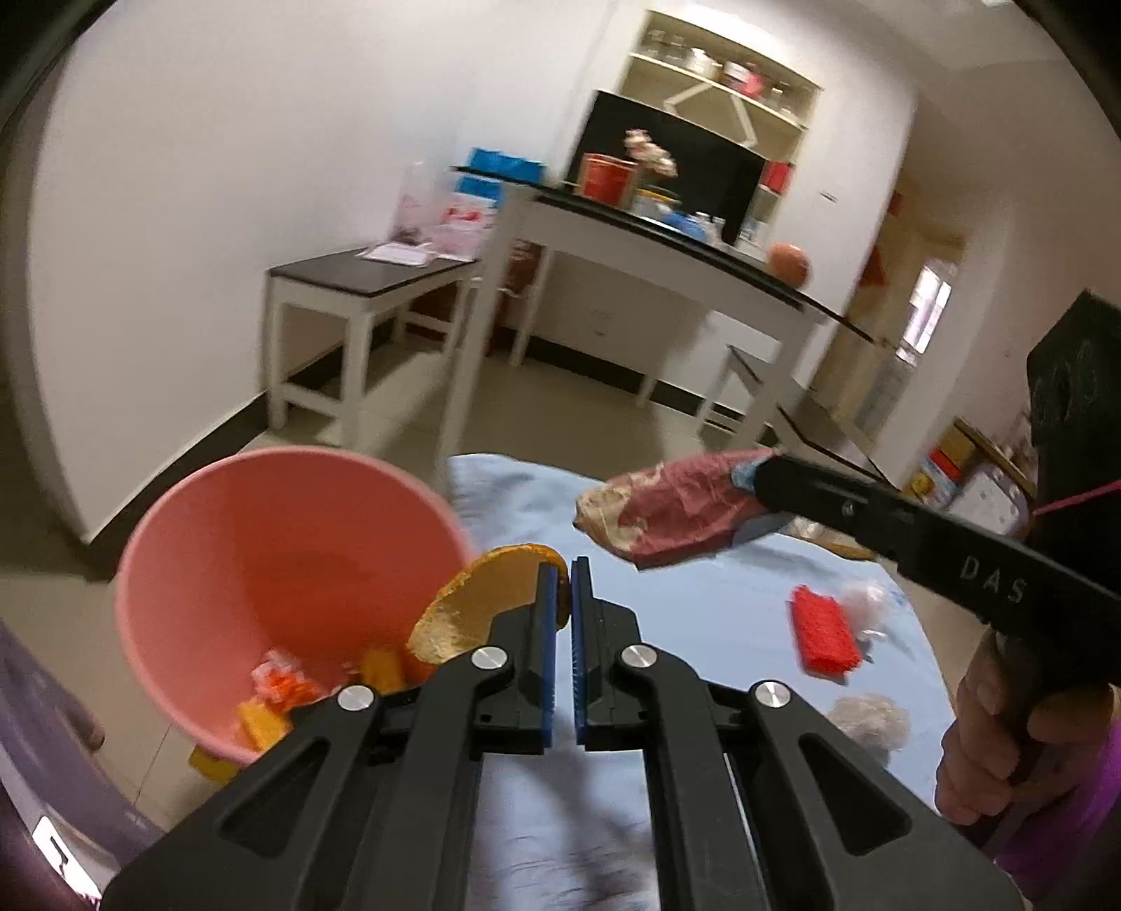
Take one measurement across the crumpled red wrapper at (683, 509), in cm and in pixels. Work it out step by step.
Real size ≈ 7.1 cm
Endpoints: (585, 534), (753, 492)
Size in the image = sqrt((753 - 585)^2 + (534 - 492)^2) = 173 px
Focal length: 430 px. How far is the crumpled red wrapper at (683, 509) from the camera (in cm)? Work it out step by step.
Distance = focal length * real size / size in the image = 430 * 7.1 / 173 = 17.6 cm
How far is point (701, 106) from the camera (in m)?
1.380
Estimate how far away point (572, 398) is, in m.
1.822
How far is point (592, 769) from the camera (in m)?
0.192
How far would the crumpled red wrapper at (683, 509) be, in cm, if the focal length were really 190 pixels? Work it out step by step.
Distance = focal length * real size / size in the image = 190 * 7.1 / 173 = 7.8 cm
